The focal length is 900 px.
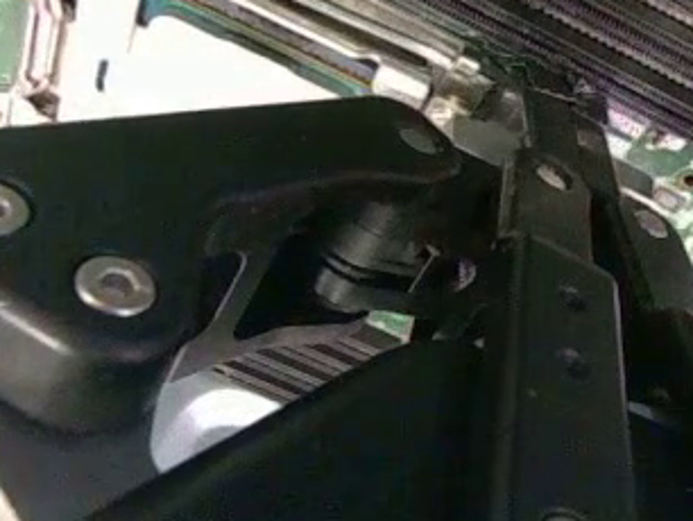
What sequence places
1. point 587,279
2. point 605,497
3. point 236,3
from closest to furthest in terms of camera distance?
1. point 605,497
2. point 587,279
3. point 236,3

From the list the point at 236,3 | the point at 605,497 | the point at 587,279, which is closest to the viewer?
the point at 605,497

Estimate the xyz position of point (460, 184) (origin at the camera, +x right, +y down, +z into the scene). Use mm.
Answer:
(14, -10, 113)

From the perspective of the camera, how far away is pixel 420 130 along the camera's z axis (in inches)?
4.45

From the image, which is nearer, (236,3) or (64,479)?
(64,479)

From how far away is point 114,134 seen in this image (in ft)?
0.29

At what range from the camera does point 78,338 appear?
0.226 feet

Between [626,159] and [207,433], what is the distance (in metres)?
0.13

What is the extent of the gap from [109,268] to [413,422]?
28 mm

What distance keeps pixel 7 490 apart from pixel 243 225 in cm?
3.3

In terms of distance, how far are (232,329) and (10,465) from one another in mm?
33

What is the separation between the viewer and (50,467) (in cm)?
7.1

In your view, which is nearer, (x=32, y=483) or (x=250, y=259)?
(x=32, y=483)

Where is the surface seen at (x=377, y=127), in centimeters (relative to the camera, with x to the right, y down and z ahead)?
(0.4, -1.6, 10.8)

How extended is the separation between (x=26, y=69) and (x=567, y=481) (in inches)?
5.54

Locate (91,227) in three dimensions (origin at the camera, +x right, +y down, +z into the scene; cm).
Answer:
(-2.1, -0.3, 7.8)

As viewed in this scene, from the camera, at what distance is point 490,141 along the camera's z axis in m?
0.13

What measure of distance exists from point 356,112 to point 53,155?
39 millimetres

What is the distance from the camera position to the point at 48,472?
71 mm

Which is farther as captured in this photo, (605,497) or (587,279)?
(587,279)

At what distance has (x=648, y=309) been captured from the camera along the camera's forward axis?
0.334ft

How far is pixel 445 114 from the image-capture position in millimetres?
155

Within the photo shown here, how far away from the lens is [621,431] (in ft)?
0.25
